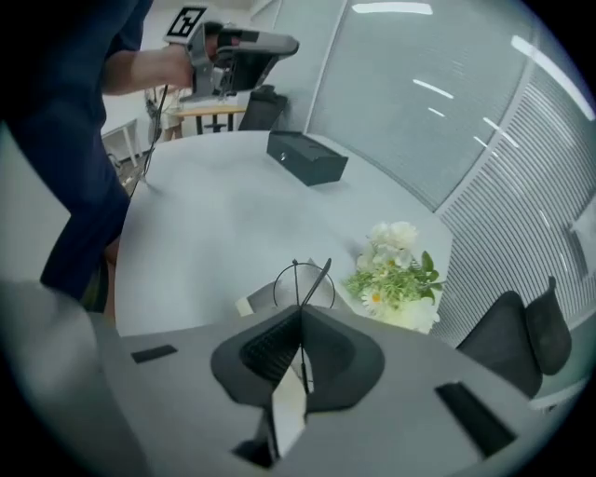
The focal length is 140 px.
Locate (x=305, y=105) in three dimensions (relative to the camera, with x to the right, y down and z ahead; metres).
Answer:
(0.049, -1.055, 0.886)

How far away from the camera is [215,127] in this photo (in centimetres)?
101.4

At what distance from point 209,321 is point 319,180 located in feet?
1.282

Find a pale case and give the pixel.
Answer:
(253, 300)

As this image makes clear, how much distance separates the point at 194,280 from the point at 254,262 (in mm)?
90

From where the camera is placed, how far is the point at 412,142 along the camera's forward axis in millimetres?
500

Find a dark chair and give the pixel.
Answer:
(517, 345)

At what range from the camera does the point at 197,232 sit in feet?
0.679

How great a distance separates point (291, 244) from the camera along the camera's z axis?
0.237 metres

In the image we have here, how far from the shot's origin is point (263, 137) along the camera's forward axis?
560mm

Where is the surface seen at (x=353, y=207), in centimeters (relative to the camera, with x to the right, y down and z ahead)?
(14.2, -7.9, 35.4)

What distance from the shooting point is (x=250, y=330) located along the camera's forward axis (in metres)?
0.069

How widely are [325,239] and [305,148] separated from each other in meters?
0.304

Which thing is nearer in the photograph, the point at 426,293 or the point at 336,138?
the point at 426,293

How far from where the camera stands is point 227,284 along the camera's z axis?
173mm

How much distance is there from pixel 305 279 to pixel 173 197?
1.060 ft

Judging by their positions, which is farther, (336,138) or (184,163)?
(336,138)

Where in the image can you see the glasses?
(318, 278)

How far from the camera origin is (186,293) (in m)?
0.149

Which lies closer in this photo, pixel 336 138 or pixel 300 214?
pixel 300 214
